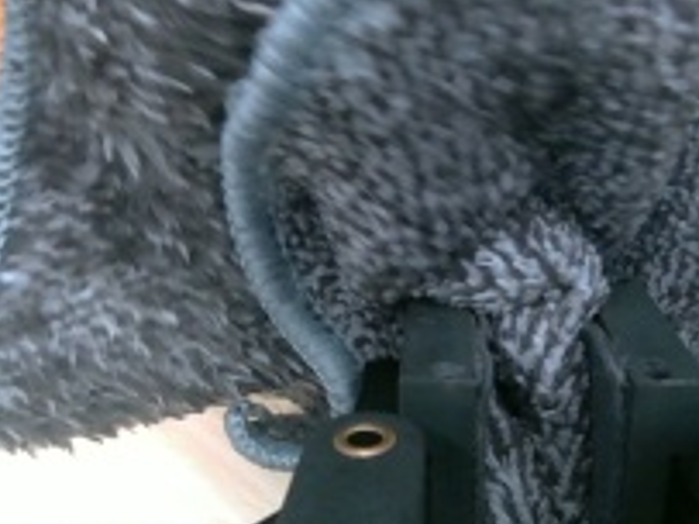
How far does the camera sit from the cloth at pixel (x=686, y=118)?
Maybe 8.7 centimetres.
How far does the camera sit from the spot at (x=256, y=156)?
Maybe 8.8 centimetres.
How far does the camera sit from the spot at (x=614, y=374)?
Maybe 7.6 centimetres.
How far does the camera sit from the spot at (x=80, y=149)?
Maybe 9.6 centimetres.
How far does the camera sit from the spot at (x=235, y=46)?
Maybe 8.6 centimetres.
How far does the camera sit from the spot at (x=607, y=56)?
Maybe 8.1 centimetres.
